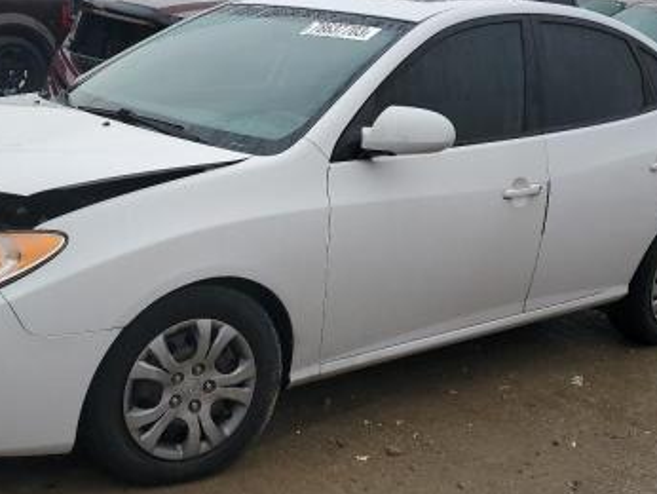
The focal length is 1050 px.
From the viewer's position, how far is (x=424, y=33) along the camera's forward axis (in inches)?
164

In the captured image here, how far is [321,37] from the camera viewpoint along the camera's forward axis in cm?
428

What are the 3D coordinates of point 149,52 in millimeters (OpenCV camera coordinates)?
(-818, -888, 4726)

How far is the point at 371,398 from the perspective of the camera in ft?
14.6

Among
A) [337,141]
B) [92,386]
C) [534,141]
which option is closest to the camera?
[92,386]

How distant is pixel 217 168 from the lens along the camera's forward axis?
11.4 ft

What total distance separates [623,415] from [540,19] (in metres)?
1.77

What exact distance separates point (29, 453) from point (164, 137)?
121 centimetres

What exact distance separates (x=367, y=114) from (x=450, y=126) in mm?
308

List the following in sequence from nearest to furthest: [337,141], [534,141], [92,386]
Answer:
[92,386], [337,141], [534,141]

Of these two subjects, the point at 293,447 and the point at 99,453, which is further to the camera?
the point at 293,447

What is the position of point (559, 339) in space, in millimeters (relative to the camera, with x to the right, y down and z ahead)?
(1193, 477, 5532)

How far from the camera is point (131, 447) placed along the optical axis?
3.33m

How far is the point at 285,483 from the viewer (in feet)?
11.9

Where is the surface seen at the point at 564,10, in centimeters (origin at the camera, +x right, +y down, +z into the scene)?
(108, -109, 489)

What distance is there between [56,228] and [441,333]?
1798 mm

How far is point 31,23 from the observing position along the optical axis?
1028 cm

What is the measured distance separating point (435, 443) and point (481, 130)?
4.17 feet

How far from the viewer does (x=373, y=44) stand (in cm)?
411

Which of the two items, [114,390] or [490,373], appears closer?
[114,390]

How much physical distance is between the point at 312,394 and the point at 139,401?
1220mm

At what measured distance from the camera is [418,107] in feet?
13.4

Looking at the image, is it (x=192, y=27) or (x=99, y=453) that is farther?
(x=192, y=27)
